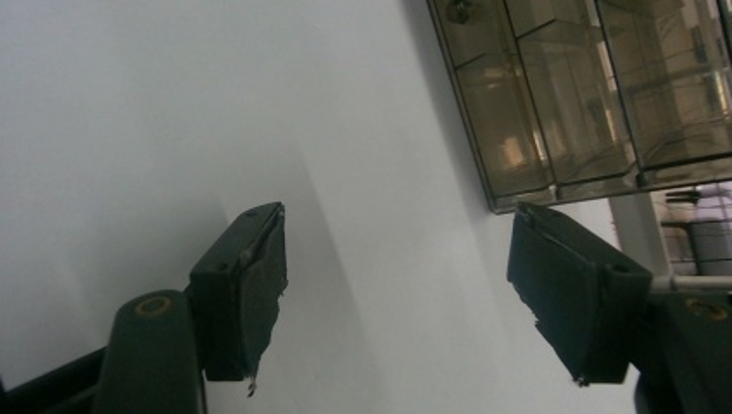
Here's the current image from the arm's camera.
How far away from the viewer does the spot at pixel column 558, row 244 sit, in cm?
roughly 7.8 cm
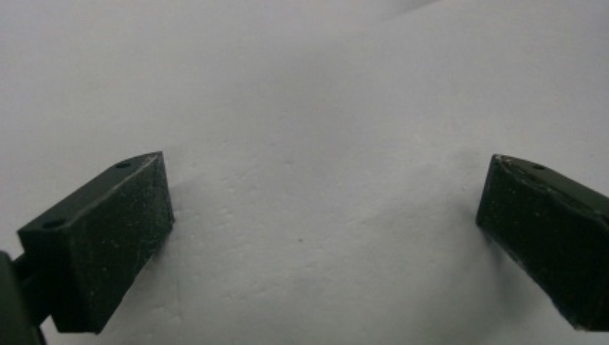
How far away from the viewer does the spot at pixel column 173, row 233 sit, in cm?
roughly 12.3 cm
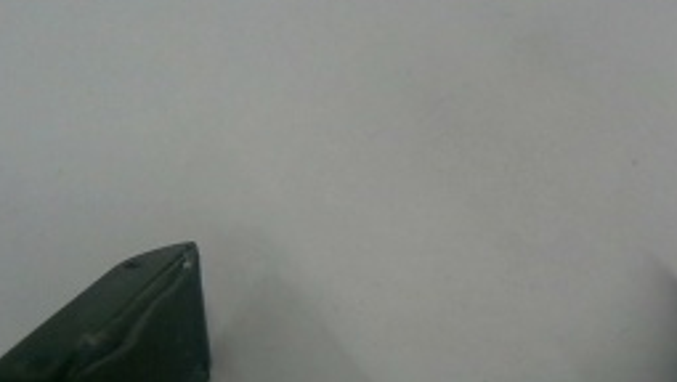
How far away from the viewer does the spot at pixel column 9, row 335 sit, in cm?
roughly 11.1 cm
